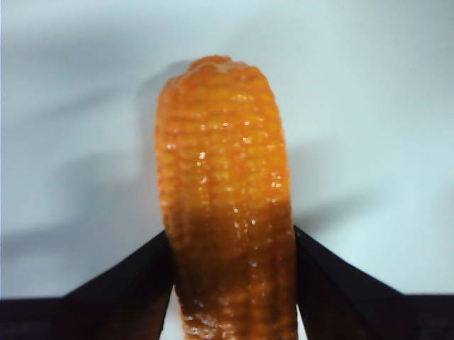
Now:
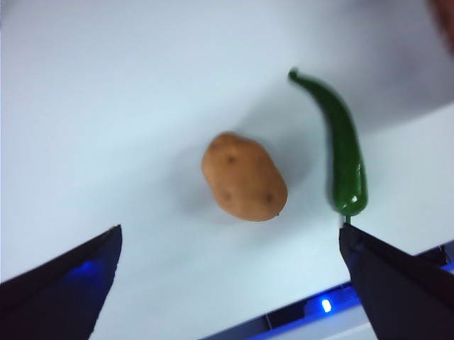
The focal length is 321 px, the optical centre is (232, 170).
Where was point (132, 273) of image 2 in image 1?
on the gripper
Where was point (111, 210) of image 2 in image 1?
out of view
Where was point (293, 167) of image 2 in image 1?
out of view
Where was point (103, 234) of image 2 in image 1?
on the gripper
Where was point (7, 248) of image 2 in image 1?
out of view
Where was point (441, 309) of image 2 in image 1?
on the gripper
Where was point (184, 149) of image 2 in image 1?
out of view
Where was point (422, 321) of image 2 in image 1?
on the gripper
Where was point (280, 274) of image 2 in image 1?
out of view
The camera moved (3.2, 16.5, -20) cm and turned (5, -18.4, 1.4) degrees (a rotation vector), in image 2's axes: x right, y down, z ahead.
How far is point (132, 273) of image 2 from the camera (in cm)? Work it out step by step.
Match in image 1: it moves with the camera, so can't triangulate
Depth by eye ≈ 9.2 cm
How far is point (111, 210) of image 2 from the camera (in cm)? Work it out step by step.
Match in image 1: out of view, so can't triangulate
Depth by eye ≈ 33.6 cm
